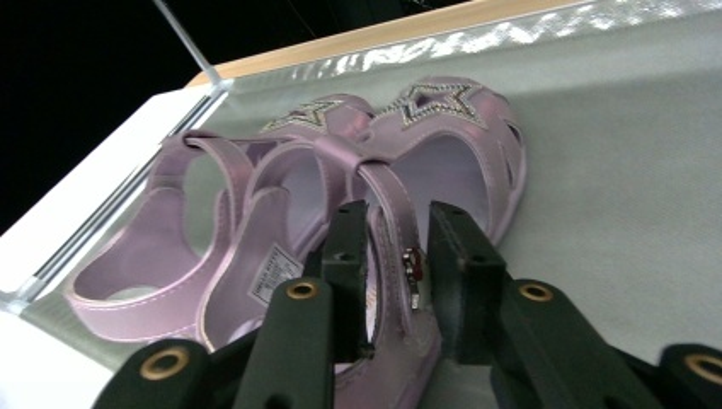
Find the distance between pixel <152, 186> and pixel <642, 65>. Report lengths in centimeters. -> They're about 22.6 centimeters apart.
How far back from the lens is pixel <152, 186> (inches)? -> Depth: 6.0 inches.
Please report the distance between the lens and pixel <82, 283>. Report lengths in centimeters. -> I'd say 13.1 centimeters.
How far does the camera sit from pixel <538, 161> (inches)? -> Pixel <538, 161> sits about 6.4 inches away.
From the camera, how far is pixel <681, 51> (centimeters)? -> Approximately 16.7 centimeters.
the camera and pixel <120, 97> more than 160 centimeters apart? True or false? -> False
